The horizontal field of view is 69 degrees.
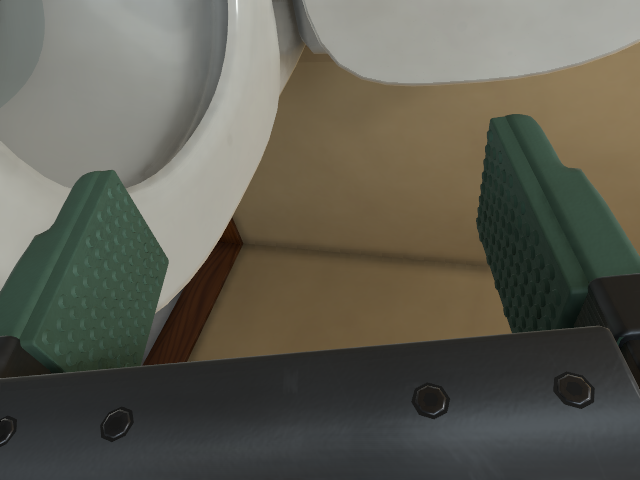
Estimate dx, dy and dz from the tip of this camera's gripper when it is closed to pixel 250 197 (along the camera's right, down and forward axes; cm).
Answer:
(-17.1, -9.6, 105.0)

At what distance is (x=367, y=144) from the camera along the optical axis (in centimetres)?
96.3

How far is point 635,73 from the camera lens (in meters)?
0.73

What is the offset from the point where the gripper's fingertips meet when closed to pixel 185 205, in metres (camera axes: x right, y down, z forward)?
(-0.102, -0.016, 0.238)

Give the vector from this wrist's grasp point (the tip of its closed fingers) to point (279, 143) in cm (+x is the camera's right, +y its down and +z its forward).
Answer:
(-8.5, -19.9, 89.1)

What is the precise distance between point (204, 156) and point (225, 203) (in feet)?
0.17

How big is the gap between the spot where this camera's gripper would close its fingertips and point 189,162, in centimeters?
27.0

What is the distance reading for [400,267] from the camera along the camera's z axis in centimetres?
118.8

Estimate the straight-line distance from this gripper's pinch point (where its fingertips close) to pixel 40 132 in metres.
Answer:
0.39

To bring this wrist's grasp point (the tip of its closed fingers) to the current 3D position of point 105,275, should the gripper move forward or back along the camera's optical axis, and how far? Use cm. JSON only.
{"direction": "back", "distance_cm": 1.8}

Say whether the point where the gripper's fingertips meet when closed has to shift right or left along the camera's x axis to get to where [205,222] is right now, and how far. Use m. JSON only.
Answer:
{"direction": "left", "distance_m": 0.094}

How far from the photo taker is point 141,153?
0.44 metres

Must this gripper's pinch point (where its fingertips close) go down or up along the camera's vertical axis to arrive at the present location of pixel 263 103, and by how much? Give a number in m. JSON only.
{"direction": "up", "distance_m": 0.131}

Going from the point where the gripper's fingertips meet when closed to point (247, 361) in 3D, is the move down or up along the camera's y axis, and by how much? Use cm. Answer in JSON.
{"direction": "down", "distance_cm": 2.9}

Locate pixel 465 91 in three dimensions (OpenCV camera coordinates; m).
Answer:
(0.255, -0.260, 0.822)

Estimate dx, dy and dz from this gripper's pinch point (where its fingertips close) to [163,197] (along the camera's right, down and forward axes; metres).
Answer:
(-0.111, -0.020, 0.214)

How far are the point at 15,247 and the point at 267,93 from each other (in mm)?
323

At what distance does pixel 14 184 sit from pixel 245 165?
24.9cm

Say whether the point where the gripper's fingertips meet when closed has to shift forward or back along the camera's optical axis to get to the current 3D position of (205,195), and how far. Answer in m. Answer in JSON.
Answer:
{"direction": "forward", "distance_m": 0.265}

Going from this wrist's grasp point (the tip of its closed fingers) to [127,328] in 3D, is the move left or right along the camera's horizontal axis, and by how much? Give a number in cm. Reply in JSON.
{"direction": "left", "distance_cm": 4.5}
